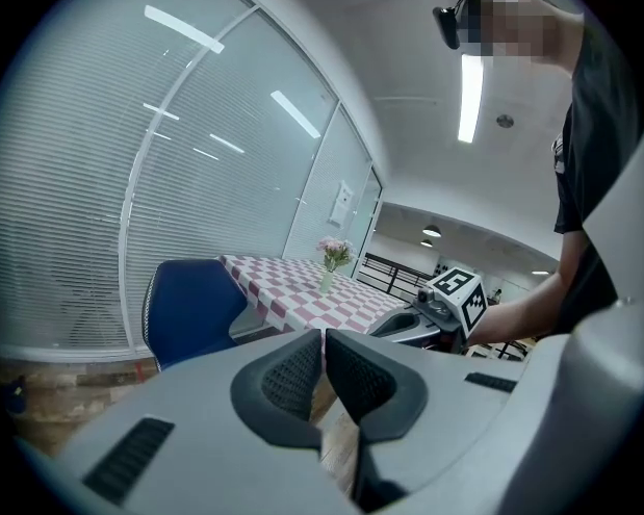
Of the pair the spot at (x=278, y=110) and the spot at (x=352, y=346), the one farther out is the spot at (x=278, y=110).
The image puts the spot at (x=312, y=129) at a depth of 112 cm.
The 3D distance between the spot at (x=204, y=230) and the spot at (x=410, y=189) comes to 335 cm.
The range from the camera to the spot at (x=204, y=230) is 80 cm.
In camera coordinates, the spot at (x=403, y=154) has a depth of 279 cm.
Seen from the camera, the spot at (x=410, y=189) lies at a depth of 272 cm.
